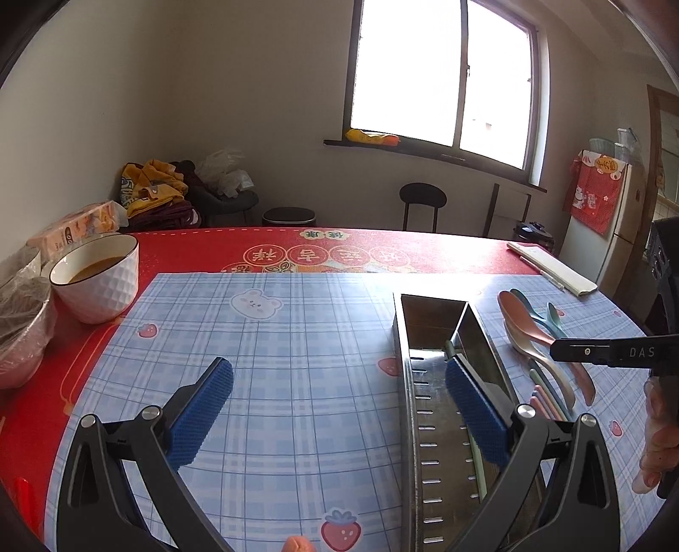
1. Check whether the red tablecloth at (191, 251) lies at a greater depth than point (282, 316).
Yes
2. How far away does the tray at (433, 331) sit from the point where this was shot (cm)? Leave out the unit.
28.4
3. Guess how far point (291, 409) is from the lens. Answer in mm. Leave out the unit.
188
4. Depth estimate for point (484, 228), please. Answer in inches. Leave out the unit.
56.7
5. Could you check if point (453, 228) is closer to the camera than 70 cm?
No
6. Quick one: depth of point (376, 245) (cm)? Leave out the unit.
50.4
